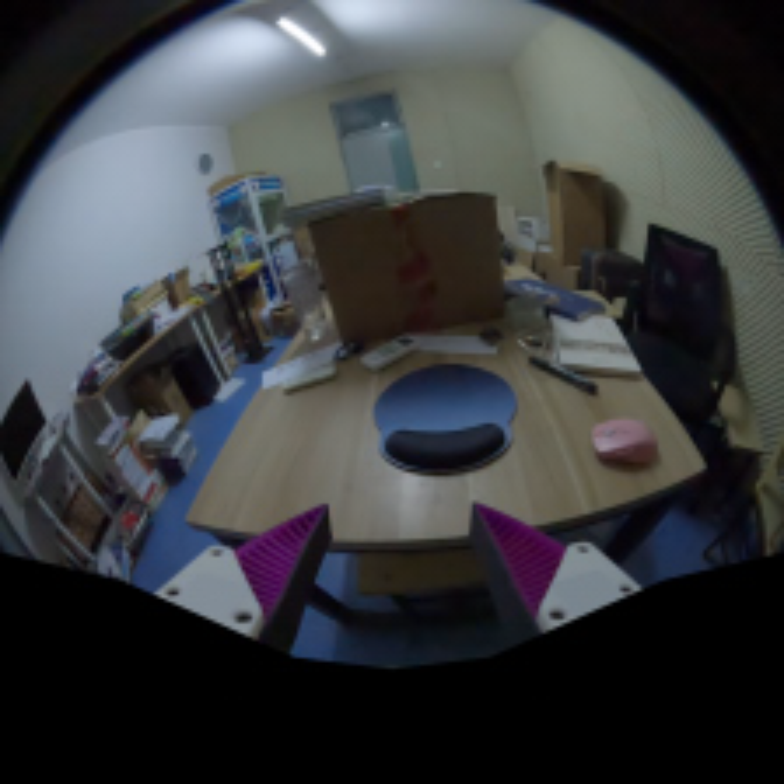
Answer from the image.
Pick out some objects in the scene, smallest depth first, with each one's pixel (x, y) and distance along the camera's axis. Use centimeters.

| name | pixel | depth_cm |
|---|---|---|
| pink computer mouse | [631, 442] | 29.7 |
| black pen | [582, 383] | 44.4 |
| blue mouse pad | [442, 418] | 46.2 |
| open notebook | [593, 344] | 51.8 |
| cardboard box | [425, 264] | 63.6 |
| white remote control | [323, 372] | 64.0 |
| blue book | [572, 306] | 64.9 |
| white remote control | [400, 348] | 65.1 |
| clear plastic bottle | [302, 281] | 73.4 |
| cardboard box | [575, 190] | 148.8 |
| cardboard box | [152, 390] | 168.3 |
| cardboard box | [176, 288] | 203.9 |
| cardboard box | [551, 267] | 213.0 |

